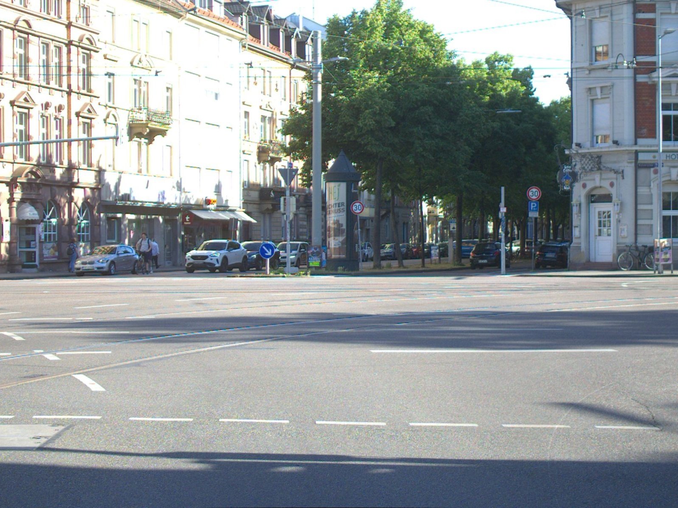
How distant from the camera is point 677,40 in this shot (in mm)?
57822

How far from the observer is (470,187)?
3110 inches

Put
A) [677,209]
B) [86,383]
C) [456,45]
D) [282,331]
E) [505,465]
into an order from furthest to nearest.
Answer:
[456,45]
[677,209]
[282,331]
[86,383]
[505,465]

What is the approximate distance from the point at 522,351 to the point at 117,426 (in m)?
7.75

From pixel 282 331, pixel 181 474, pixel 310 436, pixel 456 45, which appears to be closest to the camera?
pixel 181 474

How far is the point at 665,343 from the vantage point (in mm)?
18414

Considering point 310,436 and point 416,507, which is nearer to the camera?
point 416,507

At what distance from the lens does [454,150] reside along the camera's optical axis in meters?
69.6

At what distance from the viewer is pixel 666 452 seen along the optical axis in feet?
32.5

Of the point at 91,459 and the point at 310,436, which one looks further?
the point at 310,436

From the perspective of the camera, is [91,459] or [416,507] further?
[91,459]

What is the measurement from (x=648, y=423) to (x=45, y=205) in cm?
5953

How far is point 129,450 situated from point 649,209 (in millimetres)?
50200

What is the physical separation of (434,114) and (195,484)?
60.8m

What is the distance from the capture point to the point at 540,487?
8468 mm

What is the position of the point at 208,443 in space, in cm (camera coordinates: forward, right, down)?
(983, -88, 128)

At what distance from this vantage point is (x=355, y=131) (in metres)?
68.3

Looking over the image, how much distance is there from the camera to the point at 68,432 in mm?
10036

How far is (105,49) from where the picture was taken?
75.4 metres

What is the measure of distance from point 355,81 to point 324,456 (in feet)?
194

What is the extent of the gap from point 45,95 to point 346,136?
47.7 ft

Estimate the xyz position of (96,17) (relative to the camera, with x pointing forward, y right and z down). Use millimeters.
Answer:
(75050, -12574, -12156)

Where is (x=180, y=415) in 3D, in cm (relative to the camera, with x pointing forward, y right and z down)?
(1121, -123, 124)
